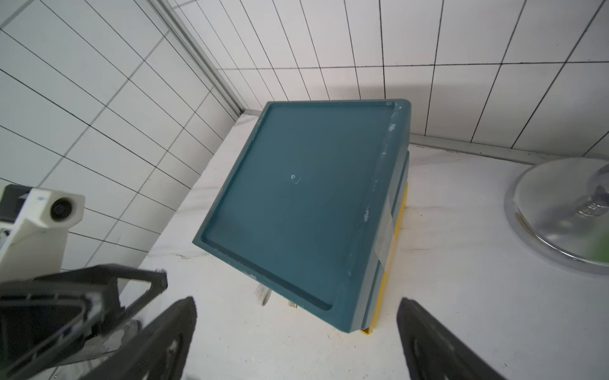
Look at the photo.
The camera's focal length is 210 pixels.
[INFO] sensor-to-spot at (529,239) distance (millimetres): 293
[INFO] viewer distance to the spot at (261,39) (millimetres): 464
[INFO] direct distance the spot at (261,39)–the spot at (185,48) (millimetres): 287
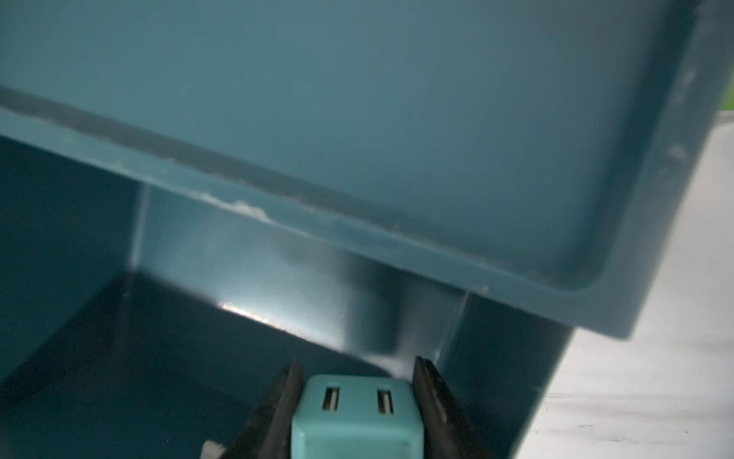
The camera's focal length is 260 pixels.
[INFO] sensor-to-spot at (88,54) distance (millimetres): 59
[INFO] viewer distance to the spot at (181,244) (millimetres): 137
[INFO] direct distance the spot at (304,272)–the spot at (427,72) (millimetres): 104
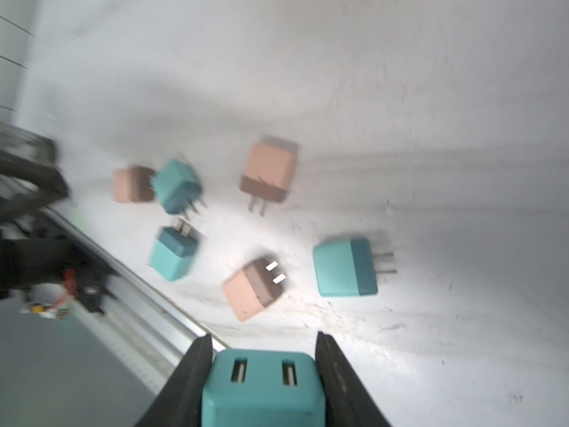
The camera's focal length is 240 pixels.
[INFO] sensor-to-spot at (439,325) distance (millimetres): 197
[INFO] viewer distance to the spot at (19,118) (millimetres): 388
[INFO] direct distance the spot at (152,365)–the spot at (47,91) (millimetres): 437
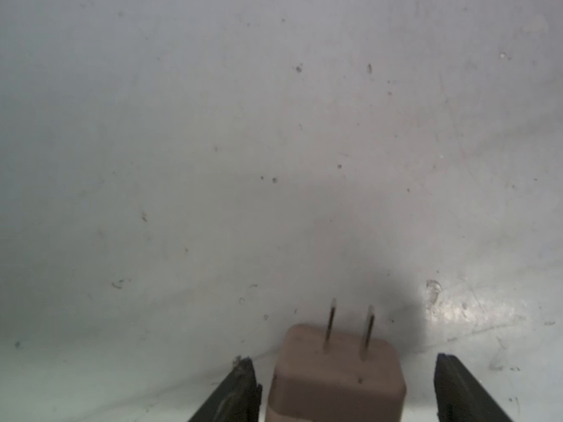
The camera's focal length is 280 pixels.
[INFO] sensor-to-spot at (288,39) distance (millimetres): 88
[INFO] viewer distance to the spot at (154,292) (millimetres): 111
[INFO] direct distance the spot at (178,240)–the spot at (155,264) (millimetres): 12
